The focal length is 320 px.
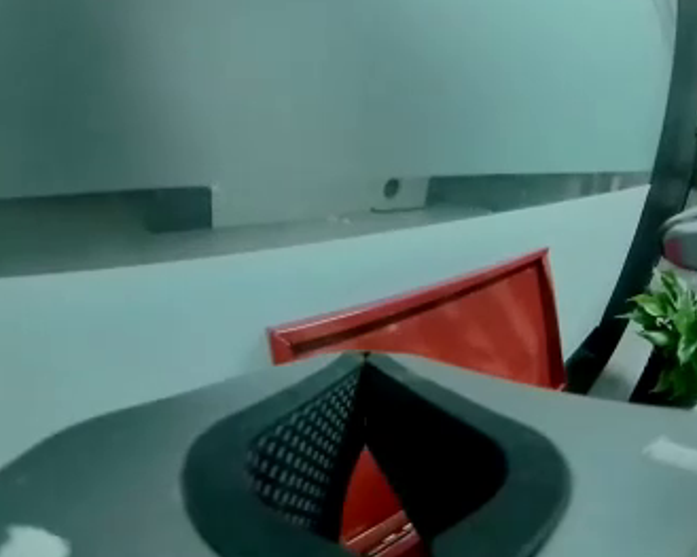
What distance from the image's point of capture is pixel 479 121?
23.3 centimetres

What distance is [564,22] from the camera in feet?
0.76

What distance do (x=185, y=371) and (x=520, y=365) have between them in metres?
0.35

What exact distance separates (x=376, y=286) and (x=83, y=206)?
199 mm

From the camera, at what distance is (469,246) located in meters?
0.30

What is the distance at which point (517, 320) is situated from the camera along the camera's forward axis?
350 millimetres

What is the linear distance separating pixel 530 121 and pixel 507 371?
10.87 inches

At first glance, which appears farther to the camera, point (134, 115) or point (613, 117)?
point (613, 117)

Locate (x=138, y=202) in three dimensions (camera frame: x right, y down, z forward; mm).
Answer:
(-103, -32, 138)

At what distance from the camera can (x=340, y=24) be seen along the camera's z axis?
0.14m

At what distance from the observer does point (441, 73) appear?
7.40 inches

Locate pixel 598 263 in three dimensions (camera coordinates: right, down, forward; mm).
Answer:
(629, -5, 691)

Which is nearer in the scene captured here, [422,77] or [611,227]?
[422,77]

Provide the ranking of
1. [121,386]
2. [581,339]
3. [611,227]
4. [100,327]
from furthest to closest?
1. [581,339]
2. [611,227]
3. [121,386]
4. [100,327]

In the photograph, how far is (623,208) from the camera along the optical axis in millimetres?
681

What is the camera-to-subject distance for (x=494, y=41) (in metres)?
0.20

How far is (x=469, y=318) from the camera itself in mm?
297

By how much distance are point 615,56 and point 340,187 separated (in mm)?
551

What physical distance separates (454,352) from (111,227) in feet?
0.91

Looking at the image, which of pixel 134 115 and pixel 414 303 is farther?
pixel 414 303

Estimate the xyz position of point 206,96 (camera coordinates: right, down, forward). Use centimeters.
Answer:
(-6.9, -8.3, 12.7)

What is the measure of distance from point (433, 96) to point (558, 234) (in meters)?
0.37

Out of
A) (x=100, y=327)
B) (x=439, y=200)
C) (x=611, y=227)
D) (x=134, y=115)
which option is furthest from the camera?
(x=611, y=227)
